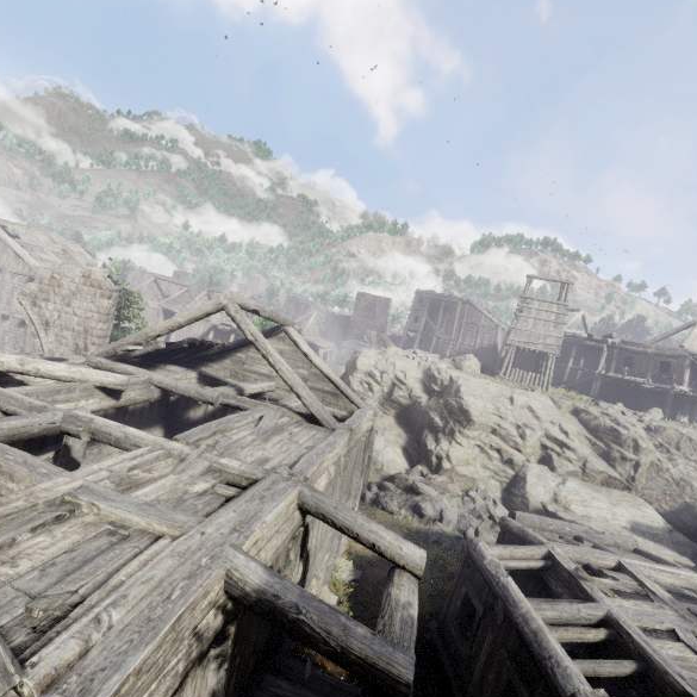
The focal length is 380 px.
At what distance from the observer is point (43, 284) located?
1423 cm

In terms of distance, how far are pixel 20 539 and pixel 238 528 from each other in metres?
2.31

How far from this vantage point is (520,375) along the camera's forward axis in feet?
94.9

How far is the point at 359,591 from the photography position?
12114 mm

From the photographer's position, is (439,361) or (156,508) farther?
(439,361)

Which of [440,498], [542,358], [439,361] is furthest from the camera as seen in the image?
[542,358]

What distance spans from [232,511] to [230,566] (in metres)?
0.99

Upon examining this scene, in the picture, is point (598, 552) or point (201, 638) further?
point (598, 552)

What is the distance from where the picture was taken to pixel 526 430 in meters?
21.1

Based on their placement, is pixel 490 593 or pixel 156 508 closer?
pixel 156 508

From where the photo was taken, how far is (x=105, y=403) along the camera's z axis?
10433mm

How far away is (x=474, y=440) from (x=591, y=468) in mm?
6310

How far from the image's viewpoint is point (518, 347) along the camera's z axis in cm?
2993

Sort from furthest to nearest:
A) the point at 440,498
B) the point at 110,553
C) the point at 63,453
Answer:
the point at 440,498
the point at 63,453
the point at 110,553

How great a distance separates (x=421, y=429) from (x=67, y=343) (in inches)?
720

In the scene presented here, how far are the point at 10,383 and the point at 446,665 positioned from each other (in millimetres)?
13617

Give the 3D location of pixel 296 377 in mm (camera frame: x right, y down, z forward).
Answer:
(-1589, 889, 11591)

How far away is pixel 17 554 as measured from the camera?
3.94 metres

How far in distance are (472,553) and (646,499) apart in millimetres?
17836

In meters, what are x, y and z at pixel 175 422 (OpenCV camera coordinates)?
(-8.01, 3.46, 17.70)

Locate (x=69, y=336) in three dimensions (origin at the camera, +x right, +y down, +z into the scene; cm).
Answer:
(-1049, -42, 1438)

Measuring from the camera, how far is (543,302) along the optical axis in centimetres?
2884

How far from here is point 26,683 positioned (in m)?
2.61
